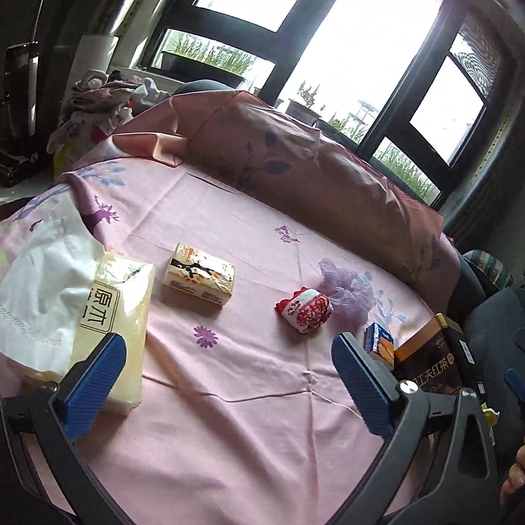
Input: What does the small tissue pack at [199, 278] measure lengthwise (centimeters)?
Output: 7.4 centimeters
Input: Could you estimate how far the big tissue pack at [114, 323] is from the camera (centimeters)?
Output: 14.7 centimeters
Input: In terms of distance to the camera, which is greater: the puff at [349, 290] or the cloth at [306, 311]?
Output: the puff
